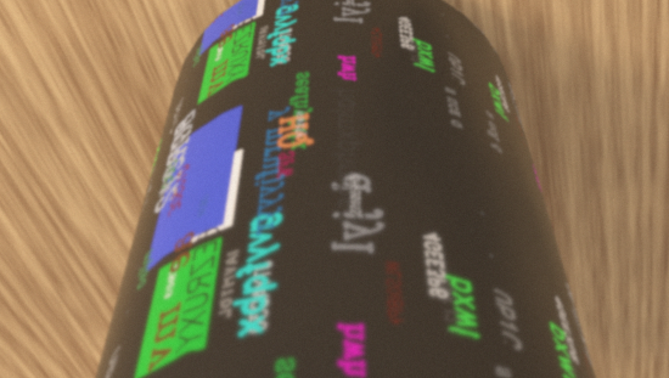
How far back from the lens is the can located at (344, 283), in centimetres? Approximately 9.6 centimetres
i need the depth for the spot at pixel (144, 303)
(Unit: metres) Approximately 0.109 metres
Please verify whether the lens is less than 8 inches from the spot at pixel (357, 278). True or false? True
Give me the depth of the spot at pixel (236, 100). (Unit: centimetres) Approximately 13.4 centimetres
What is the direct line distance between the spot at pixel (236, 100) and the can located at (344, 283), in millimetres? Approximately 49 millimetres
